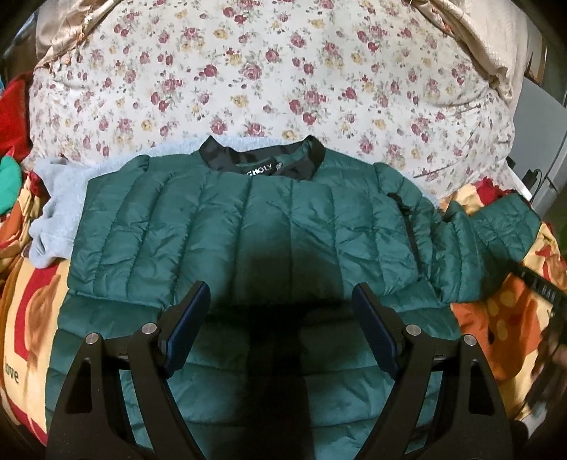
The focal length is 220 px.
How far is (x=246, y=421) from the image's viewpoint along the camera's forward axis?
0.116m

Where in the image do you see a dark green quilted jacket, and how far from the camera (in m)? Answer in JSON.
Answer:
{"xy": [248, 219], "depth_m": 0.217}

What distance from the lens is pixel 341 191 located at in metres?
0.260

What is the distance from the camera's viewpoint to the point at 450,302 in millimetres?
209

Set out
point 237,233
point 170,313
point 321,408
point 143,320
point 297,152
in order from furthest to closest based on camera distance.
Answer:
point 297,152 > point 237,233 > point 143,320 > point 321,408 > point 170,313

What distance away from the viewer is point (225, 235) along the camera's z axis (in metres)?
0.202

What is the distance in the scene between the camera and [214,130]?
328 mm

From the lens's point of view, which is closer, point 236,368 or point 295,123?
point 236,368

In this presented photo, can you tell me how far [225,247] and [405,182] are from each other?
0.278 m

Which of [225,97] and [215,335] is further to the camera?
[225,97]

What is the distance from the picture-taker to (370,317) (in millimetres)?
86

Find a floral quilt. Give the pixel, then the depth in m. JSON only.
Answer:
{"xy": [284, 71], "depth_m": 0.302}

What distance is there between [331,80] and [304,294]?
0.361m

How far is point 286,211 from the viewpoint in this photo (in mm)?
230

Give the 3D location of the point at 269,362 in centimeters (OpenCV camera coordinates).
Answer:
(-1.0, 10.1, 15.4)

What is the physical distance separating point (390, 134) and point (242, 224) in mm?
346

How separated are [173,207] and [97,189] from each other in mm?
132

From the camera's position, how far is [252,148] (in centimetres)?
31.1

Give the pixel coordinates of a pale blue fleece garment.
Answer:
(53, 212)

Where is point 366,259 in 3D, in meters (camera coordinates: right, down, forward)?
(0.091, 0.026, 0.223)
